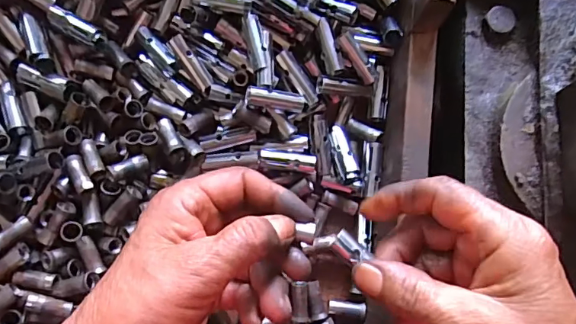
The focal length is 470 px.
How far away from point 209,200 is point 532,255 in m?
0.148

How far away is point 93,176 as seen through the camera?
282mm

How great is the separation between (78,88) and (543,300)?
284 mm

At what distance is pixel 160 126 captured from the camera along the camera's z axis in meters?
0.300

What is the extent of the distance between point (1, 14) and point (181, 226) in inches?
7.66

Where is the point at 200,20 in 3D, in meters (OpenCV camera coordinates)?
(-0.057, -0.093, 0.308)

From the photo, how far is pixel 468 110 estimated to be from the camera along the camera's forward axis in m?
0.309

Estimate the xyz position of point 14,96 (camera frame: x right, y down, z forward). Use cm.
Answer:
(-17.3, -4.2, 29.8)

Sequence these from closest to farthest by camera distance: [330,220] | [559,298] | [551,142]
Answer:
[559,298] → [551,142] → [330,220]

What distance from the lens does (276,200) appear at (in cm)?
24.6

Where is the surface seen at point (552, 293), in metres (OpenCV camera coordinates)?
(0.108, 0.054, 0.194)

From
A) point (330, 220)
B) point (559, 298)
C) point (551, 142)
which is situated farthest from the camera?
point (330, 220)

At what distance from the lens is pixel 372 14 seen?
32.4cm

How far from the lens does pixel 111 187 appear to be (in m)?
0.288

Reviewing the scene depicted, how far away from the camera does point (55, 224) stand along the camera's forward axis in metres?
0.277

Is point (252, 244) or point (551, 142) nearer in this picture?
point (252, 244)

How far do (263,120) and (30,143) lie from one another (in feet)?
0.484

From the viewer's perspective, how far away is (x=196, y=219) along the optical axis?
9.02 inches

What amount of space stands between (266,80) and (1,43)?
17.0cm

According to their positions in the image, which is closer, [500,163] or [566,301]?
[566,301]

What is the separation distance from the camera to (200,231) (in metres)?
0.229

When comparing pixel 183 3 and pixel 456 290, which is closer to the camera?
pixel 456 290

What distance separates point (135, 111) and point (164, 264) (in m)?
0.132
